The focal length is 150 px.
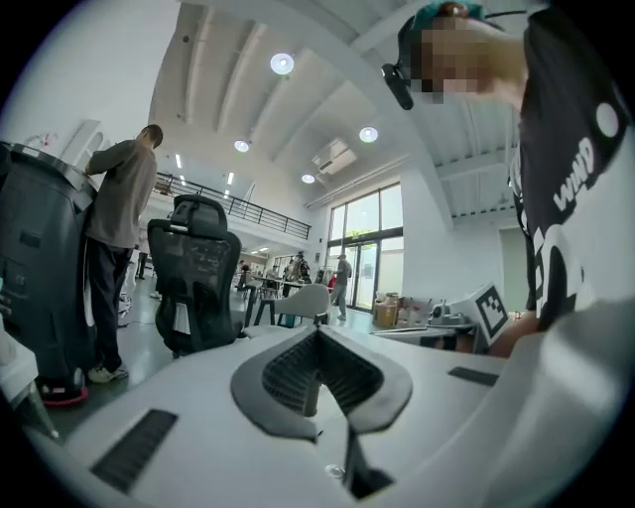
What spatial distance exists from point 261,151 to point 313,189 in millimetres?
2889

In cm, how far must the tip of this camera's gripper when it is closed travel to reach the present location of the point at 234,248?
60.4

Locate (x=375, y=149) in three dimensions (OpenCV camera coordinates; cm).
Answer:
(205.3, -365.8, 442.6)

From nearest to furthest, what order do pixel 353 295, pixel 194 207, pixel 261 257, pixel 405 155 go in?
pixel 194 207 < pixel 405 155 < pixel 353 295 < pixel 261 257

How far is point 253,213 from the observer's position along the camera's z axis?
568.2 cm

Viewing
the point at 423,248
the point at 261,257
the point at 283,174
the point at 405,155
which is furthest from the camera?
the point at 261,257

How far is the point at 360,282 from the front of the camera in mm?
5107

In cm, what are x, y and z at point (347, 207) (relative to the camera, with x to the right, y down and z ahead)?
(136.8, -203.0, 640.1)

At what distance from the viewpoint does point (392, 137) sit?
3.696m

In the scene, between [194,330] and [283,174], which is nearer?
[194,330]

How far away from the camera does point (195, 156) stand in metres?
4.326

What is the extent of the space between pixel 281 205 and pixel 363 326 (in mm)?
5596

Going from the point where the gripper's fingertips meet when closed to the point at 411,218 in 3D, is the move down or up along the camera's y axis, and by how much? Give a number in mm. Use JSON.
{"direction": "up", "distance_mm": 1000}

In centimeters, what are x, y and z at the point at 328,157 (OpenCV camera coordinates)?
(40.7, -326.2, 454.2)

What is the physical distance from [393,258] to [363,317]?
1.962 m

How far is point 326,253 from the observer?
6520 mm

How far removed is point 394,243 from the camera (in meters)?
4.335

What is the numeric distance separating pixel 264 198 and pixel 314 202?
220.2 cm

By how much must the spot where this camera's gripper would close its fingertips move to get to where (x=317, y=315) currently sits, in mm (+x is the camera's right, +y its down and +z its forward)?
(-2, 277, 660)

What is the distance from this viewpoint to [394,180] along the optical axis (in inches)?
173.98

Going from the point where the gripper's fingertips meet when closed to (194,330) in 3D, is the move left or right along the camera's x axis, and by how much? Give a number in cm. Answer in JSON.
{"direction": "left", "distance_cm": 60.0}

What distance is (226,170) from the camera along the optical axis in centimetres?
519.9

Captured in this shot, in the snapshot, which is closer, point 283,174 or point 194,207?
point 194,207

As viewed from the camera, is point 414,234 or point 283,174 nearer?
point 414,234

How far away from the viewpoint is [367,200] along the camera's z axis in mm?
5561

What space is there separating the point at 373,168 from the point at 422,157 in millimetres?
3843

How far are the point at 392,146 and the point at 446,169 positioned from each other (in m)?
3.693
